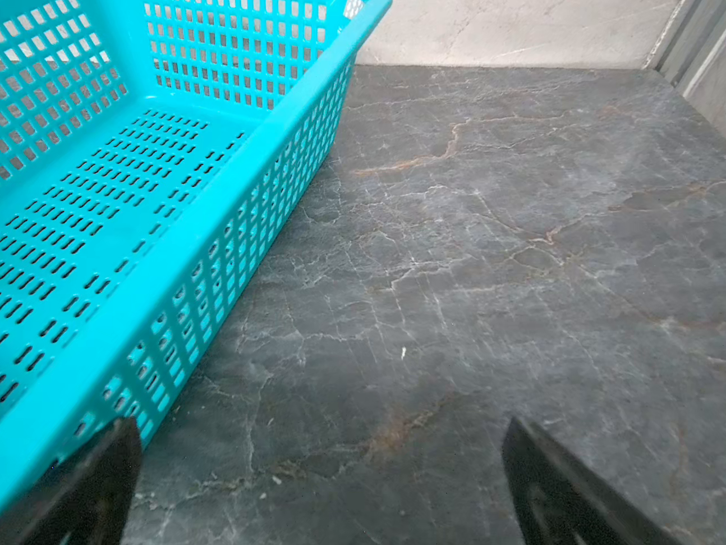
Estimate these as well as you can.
### Determine if the end effector, advanced 31 centimetres along its pointing direction, would still be short of the teal basket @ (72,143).
A) No
B) Yes
A

### to point at the teal basket how must the gripper move in left right and up down
A) left by 21 centimetres / up by 0 centimetres
B) right by 21 centimetres / up by 0 centimetres
A

